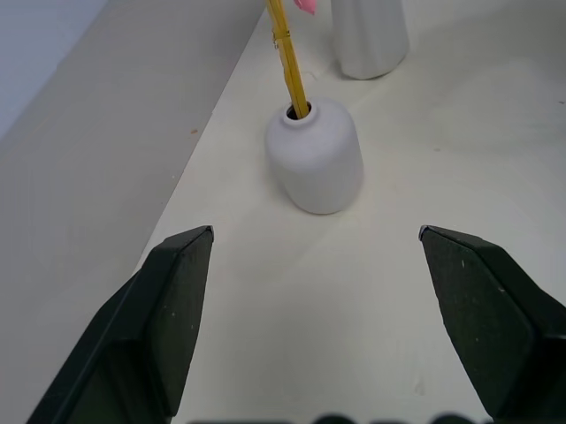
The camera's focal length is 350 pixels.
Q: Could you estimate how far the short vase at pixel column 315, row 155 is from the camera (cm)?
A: 24.5 cm, roughly.
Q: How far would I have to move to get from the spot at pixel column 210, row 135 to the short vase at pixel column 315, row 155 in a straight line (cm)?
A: They're about 19.5 cm apart.
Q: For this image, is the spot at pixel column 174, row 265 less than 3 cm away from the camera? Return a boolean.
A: False
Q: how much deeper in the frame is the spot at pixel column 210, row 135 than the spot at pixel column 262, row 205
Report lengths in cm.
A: The spot at pixel column 210, row 135 is farther by 7.3 cm.
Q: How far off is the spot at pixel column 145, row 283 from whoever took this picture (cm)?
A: Roughly 6.8 cm from the viewpoint.
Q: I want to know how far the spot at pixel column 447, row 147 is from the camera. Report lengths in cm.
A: The spot at pixel column 447, row 147 sits about 29.8 cm away.
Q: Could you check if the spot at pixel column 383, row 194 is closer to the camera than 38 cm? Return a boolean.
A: True
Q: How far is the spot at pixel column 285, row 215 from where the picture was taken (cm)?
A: Looks like 31.6 cm.
